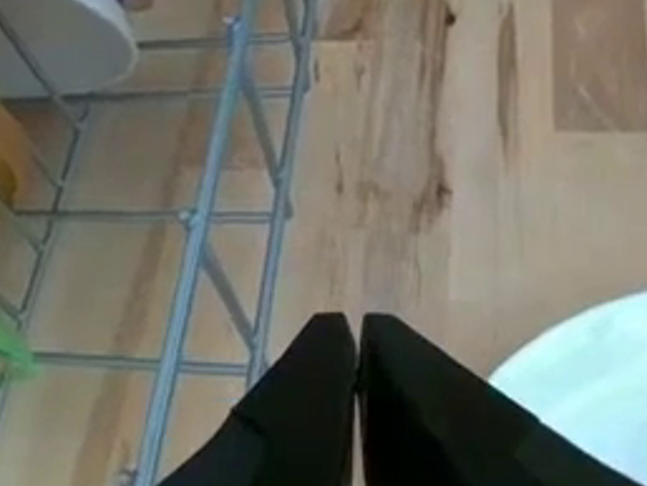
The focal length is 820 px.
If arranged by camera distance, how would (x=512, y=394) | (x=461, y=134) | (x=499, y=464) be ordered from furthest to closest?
(x=461, y=134), (x=512, y=394), (x=499, y=464)

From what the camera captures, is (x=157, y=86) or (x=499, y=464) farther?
(x=157, y=86)

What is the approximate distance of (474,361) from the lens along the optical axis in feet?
1.112

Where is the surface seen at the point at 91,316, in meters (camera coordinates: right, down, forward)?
(-0.108, 0.034, 0.372)

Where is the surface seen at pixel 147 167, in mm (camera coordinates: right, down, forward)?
(-91, -39, 409)

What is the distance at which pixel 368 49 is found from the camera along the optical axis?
42.7cm

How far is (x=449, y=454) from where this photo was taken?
0.068 m

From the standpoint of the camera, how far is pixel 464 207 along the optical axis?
374 millimetres

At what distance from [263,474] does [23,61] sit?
0.307 meters

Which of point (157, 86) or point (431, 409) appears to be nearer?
point (431, 409)

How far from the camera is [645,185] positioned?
36.8 cm

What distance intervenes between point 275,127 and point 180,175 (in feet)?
0.177

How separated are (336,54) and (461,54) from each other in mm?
64

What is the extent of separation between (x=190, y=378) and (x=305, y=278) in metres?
0.068

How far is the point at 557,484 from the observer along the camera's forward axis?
6.4 centimetres

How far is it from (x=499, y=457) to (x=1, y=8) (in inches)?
11.34

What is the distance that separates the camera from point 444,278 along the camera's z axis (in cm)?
35.9

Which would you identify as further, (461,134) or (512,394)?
(461,134)

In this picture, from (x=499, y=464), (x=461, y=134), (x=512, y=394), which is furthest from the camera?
(x=461, y=134)

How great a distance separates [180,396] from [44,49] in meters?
0.156

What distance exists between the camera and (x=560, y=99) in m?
0.396

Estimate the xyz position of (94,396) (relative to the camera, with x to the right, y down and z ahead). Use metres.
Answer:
(-0.101, 0.067, 0.352)

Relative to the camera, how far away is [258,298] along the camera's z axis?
36.3cm
